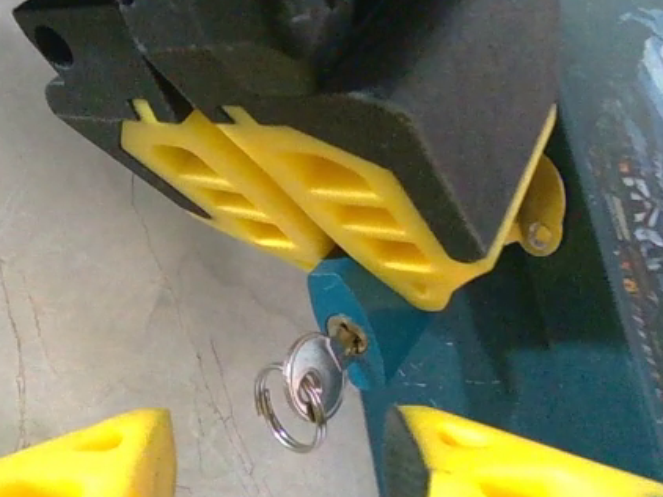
Input: Give a pixel on the silver key, and its distance along the optical axis in millimetres. Answer missing if you can't see it.
Output: x=322, y=367, 101 millimeters
Input: What's the depth of the spot at x=253, y=332 in this frame? (in millimetres)
Output: Around 149 millimeters
Input: Please determine whether the spot at x=347, y=186 is closer to the camera than the spot at x=600, y=445. (yes/no)
Output: Yes
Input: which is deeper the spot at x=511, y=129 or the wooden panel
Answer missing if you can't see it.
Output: missing
